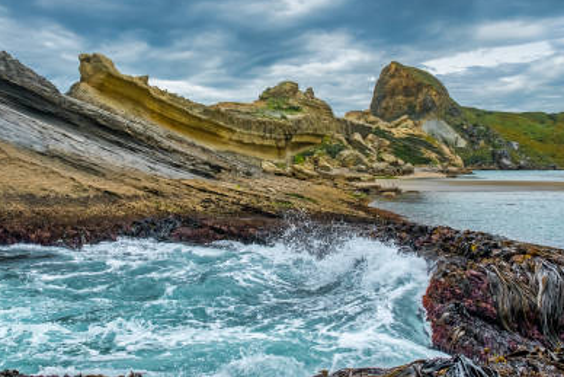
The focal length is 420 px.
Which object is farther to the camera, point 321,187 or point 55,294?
point 321,187

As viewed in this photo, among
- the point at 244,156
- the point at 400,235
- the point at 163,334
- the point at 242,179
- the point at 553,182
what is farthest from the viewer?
the point at 553,182

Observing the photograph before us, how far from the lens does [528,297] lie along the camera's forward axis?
600 cm

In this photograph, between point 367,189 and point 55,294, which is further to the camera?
point 367,189

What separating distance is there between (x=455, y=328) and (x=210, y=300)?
415cm

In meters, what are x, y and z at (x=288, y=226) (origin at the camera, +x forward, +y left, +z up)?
(13.97, -0.20, -1.24)

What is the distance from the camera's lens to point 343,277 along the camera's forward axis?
9272 mm

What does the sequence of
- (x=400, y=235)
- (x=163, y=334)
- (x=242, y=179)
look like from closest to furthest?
1. (x=163, y=334)
2. (x=400, y=235)
3. (x=242, y=179)

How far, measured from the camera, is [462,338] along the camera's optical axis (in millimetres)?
5414

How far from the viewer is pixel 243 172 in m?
21.0

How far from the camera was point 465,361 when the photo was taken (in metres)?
3.79

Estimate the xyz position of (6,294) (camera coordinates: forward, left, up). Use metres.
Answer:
(7.52, 5.05, -1.94)

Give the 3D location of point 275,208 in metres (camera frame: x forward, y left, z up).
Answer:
(16.03, 0.27, -0.76)

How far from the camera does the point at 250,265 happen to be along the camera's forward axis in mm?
10218

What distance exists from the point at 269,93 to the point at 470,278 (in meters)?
40.3

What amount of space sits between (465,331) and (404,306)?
1.63 metres

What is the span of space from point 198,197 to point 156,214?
7.31 feet

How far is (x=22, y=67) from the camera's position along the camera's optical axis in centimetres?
1617

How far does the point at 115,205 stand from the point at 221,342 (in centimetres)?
937

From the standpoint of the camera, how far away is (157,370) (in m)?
4.84

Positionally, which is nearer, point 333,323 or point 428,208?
point 333,323

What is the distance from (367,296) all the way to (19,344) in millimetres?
5607

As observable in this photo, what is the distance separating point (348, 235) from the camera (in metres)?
12.6
